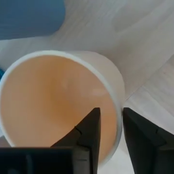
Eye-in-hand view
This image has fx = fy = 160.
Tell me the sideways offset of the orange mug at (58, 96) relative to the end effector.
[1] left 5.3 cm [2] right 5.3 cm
1
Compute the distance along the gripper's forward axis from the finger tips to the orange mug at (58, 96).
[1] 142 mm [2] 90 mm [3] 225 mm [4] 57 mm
4
